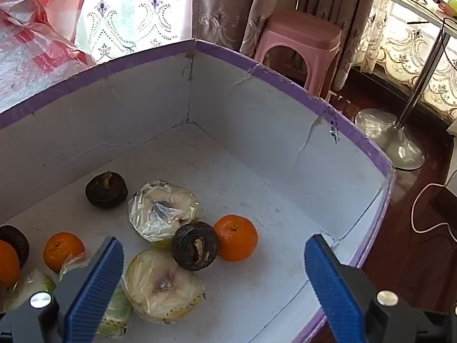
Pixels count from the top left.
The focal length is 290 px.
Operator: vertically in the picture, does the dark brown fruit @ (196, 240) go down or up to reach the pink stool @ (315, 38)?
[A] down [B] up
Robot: B
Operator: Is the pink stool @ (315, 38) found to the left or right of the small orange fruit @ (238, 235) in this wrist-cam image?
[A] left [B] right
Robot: B
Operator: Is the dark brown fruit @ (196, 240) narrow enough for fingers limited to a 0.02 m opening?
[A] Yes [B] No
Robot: B
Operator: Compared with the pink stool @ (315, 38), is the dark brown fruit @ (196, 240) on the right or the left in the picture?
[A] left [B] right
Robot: A
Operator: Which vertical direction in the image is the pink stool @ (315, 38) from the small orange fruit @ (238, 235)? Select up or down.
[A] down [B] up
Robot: B
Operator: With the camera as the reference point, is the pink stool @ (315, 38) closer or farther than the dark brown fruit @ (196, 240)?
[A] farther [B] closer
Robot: A
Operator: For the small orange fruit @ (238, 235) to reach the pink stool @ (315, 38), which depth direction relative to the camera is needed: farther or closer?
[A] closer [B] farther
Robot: B
